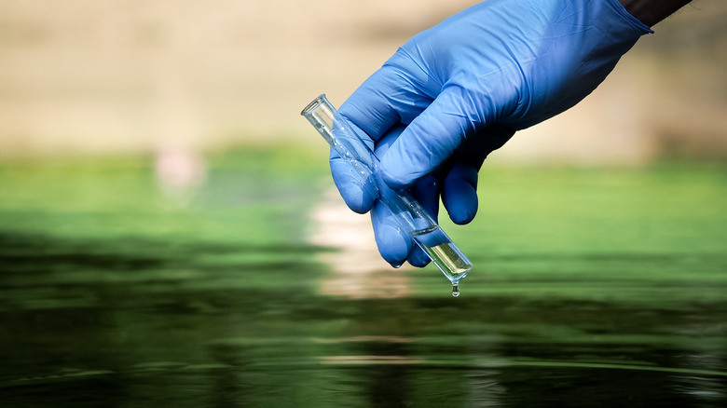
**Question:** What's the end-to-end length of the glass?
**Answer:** I'd say 13.5 cm.

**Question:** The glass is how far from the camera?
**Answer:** It's about 84.6 cm away.

